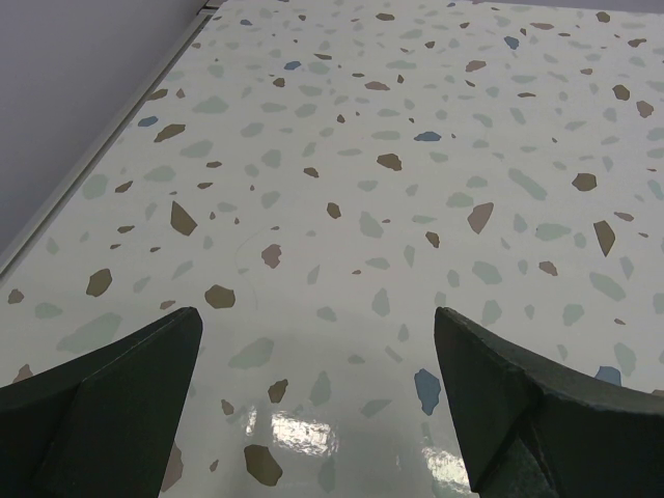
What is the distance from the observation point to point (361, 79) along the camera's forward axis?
33.9 cm

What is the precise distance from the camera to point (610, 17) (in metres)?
0.381

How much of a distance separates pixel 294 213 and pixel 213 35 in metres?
0.242

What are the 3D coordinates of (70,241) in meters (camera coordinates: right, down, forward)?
(-0.172, -0.007, 0.257)

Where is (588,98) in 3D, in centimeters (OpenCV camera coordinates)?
(19.8, -12.2, 31.6)

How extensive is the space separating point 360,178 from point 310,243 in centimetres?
6.1

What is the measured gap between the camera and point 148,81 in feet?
1.223

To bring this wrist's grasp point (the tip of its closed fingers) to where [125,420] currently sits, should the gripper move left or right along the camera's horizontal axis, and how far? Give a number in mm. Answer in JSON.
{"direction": "left", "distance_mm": 42}

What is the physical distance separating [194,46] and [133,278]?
0.832 feet

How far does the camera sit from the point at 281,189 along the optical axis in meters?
0.274

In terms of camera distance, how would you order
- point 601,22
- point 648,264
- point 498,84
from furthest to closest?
point 601,22, point 498,84, point 648,264

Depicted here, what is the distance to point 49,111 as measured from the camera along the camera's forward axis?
1.018 feet

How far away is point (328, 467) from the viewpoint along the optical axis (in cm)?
18.0

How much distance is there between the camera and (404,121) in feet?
1.009

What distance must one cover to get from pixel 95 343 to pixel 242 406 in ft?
0.298

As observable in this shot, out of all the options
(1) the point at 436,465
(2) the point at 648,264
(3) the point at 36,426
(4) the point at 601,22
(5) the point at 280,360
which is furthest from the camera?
(4) the point at 601,22

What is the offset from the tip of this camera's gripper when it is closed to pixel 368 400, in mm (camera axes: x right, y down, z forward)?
(23, 48, 47)

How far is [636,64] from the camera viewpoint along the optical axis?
337 mm

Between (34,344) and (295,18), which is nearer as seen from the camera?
(34,344)

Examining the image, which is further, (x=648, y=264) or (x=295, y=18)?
(x=295, y=18)

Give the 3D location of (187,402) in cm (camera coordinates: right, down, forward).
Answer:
(-7.5, 7.4, 19.8)

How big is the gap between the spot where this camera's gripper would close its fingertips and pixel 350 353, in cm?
6.8

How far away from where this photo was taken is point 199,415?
19.4 centimetres

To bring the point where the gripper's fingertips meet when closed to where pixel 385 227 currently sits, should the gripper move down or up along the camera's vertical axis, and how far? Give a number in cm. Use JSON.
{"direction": "up", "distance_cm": 4.0}

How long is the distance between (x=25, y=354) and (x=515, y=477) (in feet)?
0.800

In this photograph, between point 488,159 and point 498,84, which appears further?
point 498,84

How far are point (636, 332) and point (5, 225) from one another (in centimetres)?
40.3
